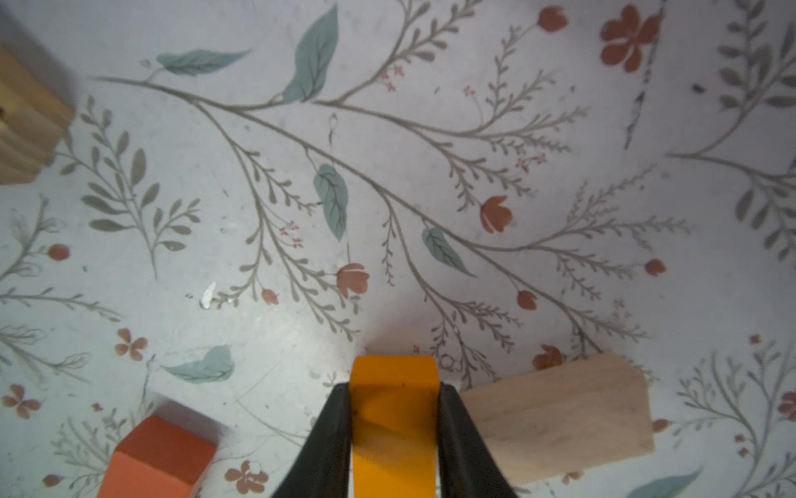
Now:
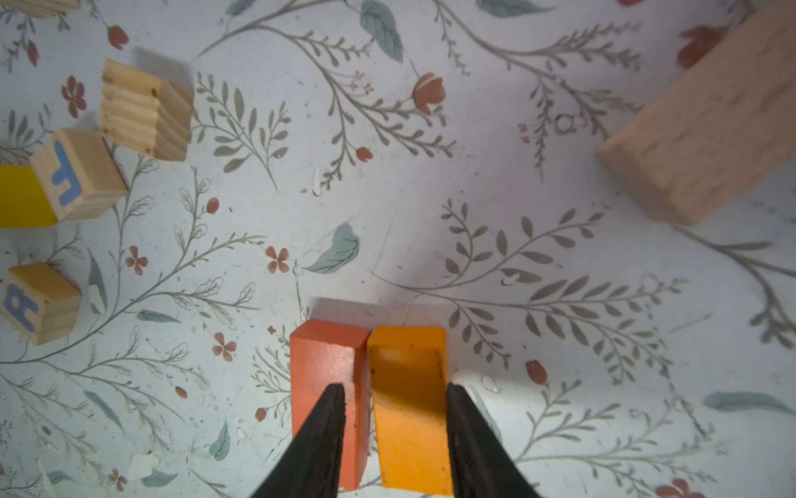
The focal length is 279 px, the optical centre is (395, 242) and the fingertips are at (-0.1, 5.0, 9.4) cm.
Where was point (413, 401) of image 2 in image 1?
out of view
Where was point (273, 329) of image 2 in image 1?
[99, 407]
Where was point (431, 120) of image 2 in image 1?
[345, 303]
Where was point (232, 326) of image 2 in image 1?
[42, 385]
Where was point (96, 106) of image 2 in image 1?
out of view
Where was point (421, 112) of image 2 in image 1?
[340, 292]
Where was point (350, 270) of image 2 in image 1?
[215, 389]
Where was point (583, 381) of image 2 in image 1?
out of view
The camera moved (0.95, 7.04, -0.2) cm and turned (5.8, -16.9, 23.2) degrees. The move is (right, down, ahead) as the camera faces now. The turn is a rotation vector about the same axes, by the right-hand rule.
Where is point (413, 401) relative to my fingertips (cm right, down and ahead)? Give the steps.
In image 1: out of view, so can't triangulate
Depth by eye ≈ 10.0 cm
Right of the camera ≈ 0.7 cm
Down from the camera ≈ 5.4 cm
From the fingertips = (right, down, depth) - fingertips = (0.7, 5.4, 10.0) - (-0.1, 5.0, 9.4) = (0.8, 0.4, 0.6) cm
Between the fingers? yes
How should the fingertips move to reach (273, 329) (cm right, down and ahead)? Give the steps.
In image 1: (99, 407)
Lens distortion: small
Corrected for the turn = (99, 407) rotated by (-5.8, 16.9, -23.2) degrees = (295, 488)
Shift in y = 488 - 329 = 159 px
Pixels from centre = 488 - 242 = 246 px
Depth = (focal length · move down - pixels from centre · move ahead) / shift = (279 · 7.04 - 246 · (-0.2)) / 159 = (1964.16 - (-49.2)) / 159 = 2013.36 / 159 = 12.7 cm
Right of the camera ≈ -5.6 cm
Down from the camera ≈ 3.7 cm
From the fingertips = (right, down, depth) - fingertips = (-5.6, 3.7, 12.7) - (-0.1, 5.0, 9.4) = (-5.5, -1.3, 3.3) cm
Between the fingers? no
